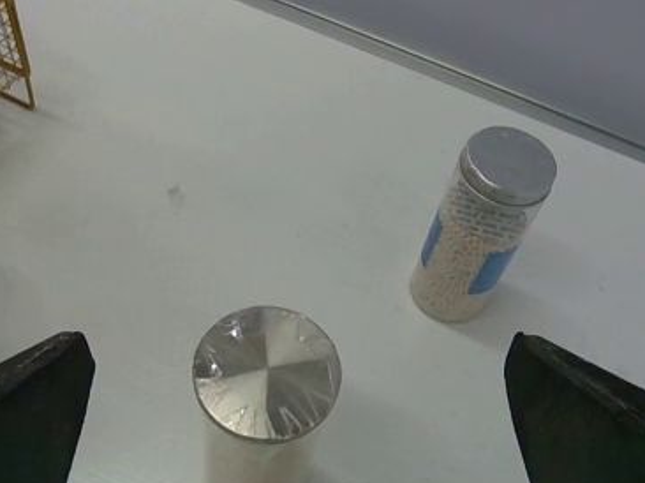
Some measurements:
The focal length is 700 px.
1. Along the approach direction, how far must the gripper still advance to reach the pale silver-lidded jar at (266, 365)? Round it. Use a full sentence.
For the fingertips to be even with the pale silver-lidded jar at (266, 365), the arm must advance 9 centimetres.
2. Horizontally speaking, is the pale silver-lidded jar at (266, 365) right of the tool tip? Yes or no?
no
